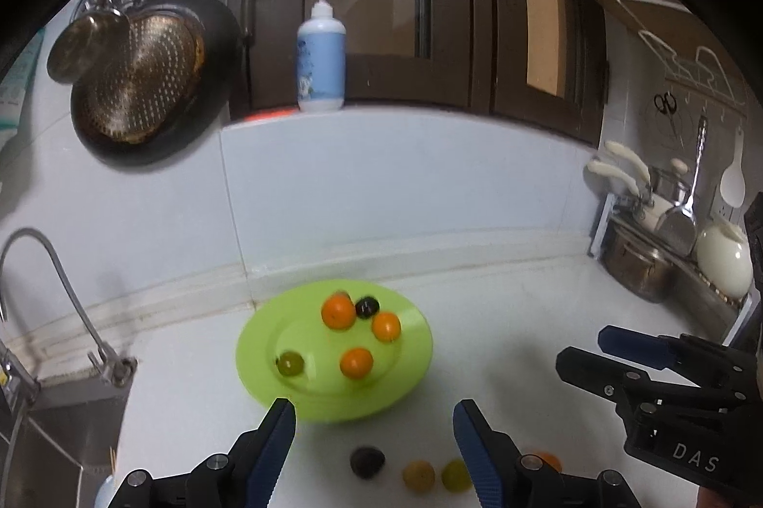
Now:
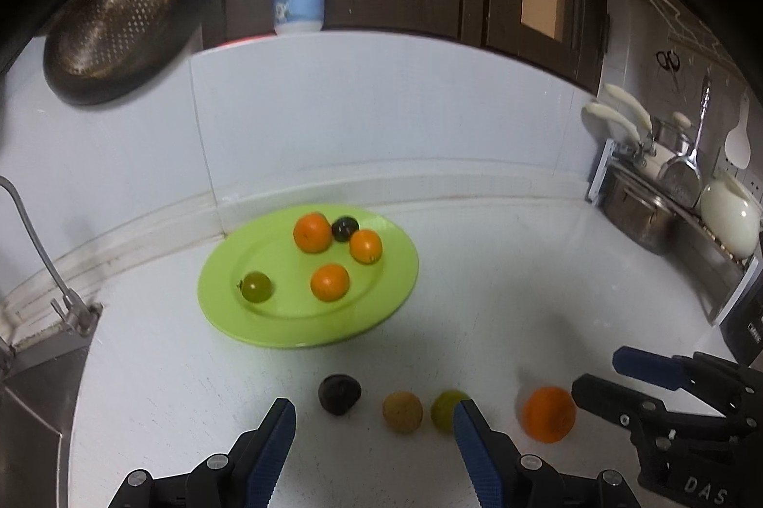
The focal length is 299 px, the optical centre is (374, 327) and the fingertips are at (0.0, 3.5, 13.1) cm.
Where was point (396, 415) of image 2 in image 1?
[414, 480]
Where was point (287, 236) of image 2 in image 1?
[314, 312]
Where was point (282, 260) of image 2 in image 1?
[311, 336]
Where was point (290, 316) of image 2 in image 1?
[321, 392]
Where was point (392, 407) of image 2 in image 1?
[411, 474]
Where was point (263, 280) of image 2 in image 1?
[297, 359]
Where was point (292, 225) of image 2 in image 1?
[319, 305]
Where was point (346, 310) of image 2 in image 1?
[371, 388]
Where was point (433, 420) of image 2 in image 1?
[444, 483]
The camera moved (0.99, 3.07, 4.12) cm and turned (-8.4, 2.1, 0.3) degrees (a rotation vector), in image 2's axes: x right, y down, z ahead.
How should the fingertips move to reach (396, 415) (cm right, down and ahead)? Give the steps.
Match in image 1: (414, 480)
Lens distortion: too large to triangulate
Depth ≈ 17.7 cm
Right of the camera ≈ 1.4 cm
Down from the camera ≈ 5.4 cm
Offset = (right, down, depth) - fingertips = (1.4, 5.4, 17.7) - (0.0, 3.5, 13.1) = (1.4, 1.9, 4.6) cm
Would closing now pinch that exact spot? no
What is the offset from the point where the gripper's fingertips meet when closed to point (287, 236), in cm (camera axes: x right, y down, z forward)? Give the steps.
Match in image 1: (314, 312)
Lens distortion: too large to triangulate
Depth ≈ 32.2 cm
Right of the camera ≈ -10.0 cm
Down from the camera ≈ -10.4 cm
Offset = (right, down, depth) - fingertips = (-10.0, -10.4, 32.2) - (0.0, 3.5, 13.1) = (-10.0, -13.9, 19.1) cm
Would closing now pinch that exact spot? no
